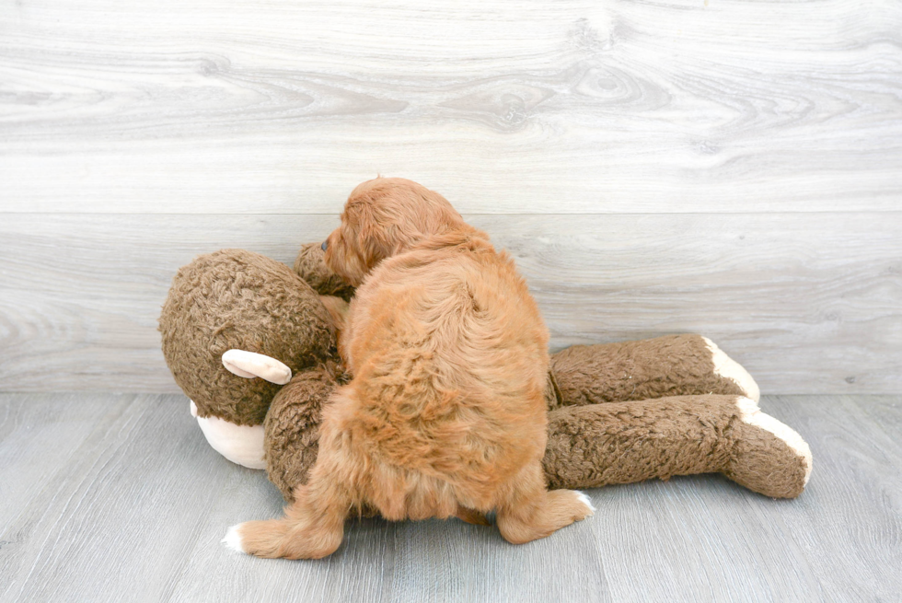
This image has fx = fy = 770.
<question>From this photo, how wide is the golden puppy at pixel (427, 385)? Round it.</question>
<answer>Just about 6 in.</answer>
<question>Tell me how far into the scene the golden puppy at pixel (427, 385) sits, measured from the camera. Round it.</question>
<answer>About 23 in.</answer>
